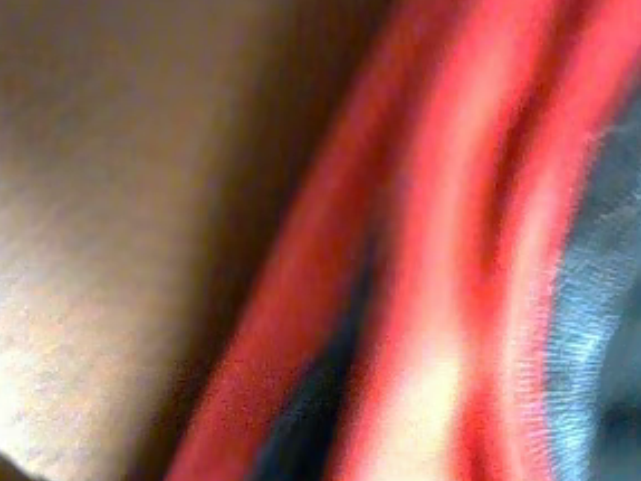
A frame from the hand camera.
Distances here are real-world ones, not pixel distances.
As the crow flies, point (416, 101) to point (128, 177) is 3 cm.
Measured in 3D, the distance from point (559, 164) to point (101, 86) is 5 cm.
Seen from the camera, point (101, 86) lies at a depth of 8 cm.
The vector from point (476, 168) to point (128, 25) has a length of 4 cm.
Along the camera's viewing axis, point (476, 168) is 8 cm out.
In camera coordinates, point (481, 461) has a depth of 8 cm.
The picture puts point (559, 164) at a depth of 8 cm.
